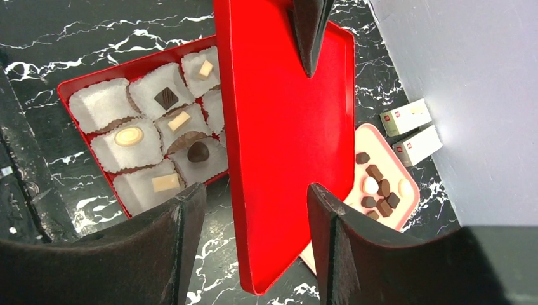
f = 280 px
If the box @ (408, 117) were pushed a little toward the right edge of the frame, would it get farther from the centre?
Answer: Yes.
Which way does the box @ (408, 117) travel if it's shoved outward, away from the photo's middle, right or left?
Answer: Right.
